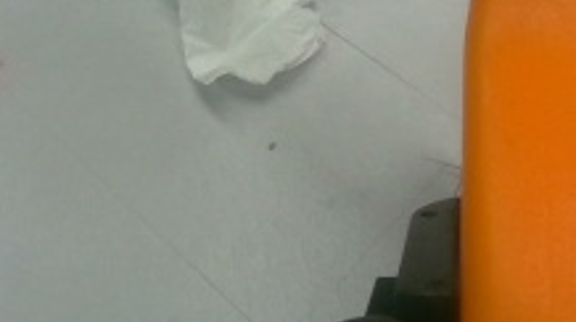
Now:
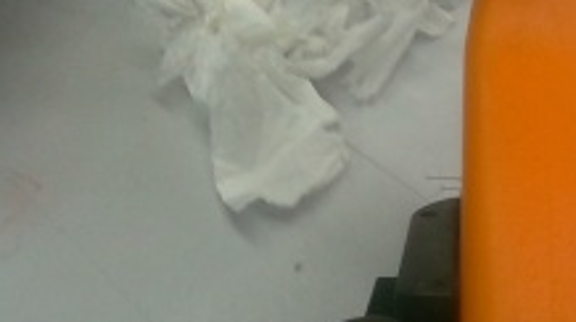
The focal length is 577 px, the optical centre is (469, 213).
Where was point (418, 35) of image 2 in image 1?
out of view
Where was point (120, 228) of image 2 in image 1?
[87, 106]
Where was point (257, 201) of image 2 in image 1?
[228, 76]
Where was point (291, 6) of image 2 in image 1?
out of view
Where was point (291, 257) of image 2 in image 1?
[265, 136]
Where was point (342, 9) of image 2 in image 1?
out of view
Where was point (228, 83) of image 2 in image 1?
out of view
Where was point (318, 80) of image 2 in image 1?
out of view
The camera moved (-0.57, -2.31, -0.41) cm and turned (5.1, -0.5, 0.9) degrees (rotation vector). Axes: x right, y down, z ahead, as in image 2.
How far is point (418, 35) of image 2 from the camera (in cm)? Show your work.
Same point in image 1: out of view, so can't triangulate
Estimated depth ≈ 24.7 cm
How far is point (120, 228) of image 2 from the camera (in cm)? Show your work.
Same point in image 1: (87, 106)
Lens distortion: small
Corrected for the turn = (87, 106) rotated by (-5.1, 0.5, -0.9) degrees = (97, 165)
Disparity in y = 165 - 228 = -63 px
Pixels from centre = 165 - 213 = -48 px
Depth = (focal length · move down - pixels from centre · move ahead) / disparity = (577 · (-2.31) - (-48) · (-0.41)) / (-63) = (-1332.87 - 19.68) / (-63) = -1352.55 / (-63) = 21.5 cm
